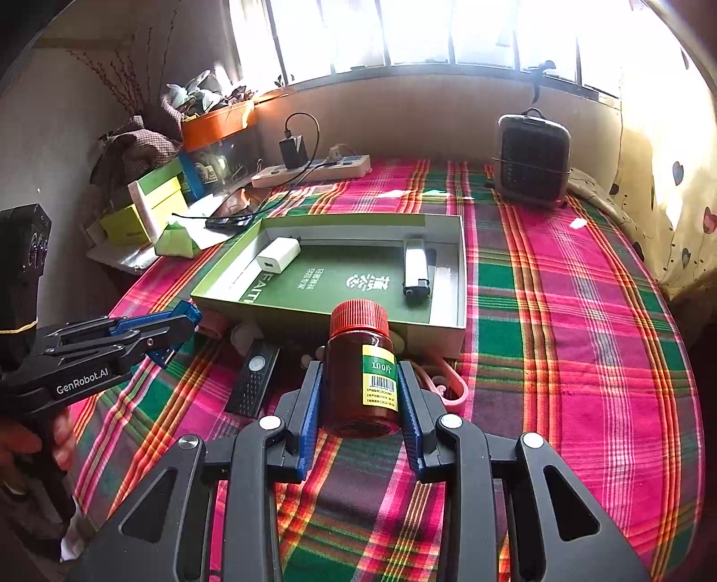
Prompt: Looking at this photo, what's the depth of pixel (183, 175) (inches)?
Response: 21.7in.

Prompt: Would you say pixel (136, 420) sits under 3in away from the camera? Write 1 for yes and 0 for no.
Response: 0

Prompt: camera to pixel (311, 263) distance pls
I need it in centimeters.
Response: 29.3cm.

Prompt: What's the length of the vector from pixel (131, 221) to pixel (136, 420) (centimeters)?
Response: 50.4cm.

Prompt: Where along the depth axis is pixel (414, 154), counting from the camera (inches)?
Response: 21.6in.

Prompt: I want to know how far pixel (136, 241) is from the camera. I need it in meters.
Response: 0.495m.

